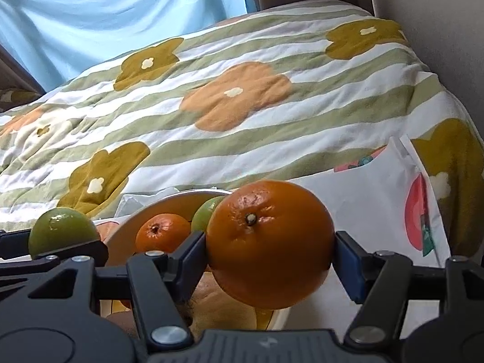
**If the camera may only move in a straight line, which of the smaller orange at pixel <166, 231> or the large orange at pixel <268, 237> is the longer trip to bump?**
the smaller orange

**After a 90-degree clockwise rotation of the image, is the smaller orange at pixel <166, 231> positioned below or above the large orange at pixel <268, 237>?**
above

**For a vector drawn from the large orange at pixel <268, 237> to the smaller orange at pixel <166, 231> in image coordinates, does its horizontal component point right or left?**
left

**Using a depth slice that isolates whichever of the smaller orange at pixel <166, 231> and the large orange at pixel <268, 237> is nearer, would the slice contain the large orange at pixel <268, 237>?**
yes

